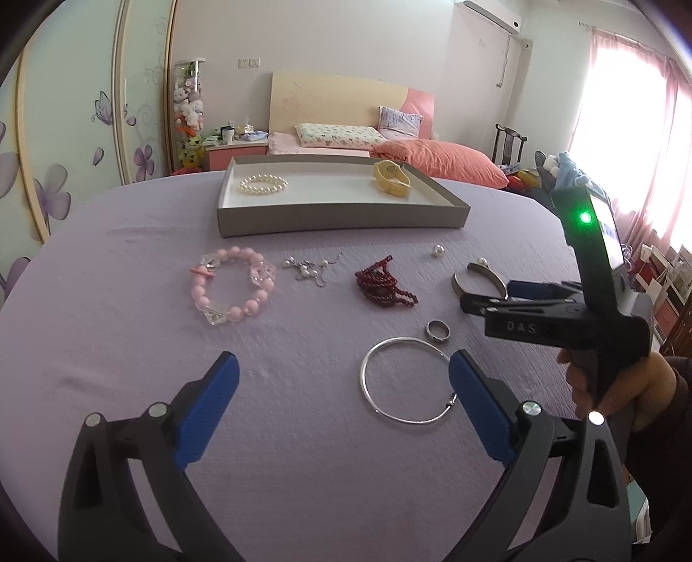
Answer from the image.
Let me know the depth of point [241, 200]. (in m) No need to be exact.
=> 0.33 m
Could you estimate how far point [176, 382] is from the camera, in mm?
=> 139 mm
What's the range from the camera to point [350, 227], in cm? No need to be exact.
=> 31 cm
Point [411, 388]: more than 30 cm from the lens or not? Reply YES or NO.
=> NO
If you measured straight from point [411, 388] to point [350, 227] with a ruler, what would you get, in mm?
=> 200 mm
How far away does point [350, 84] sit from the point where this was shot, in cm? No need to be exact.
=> 177 cm
